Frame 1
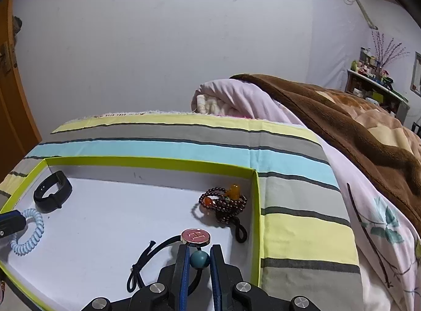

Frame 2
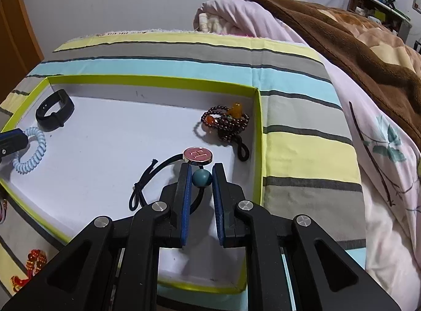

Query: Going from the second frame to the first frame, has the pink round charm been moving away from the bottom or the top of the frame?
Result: The top
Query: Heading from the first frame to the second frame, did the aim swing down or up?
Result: Down
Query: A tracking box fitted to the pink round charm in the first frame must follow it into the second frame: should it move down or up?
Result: Up
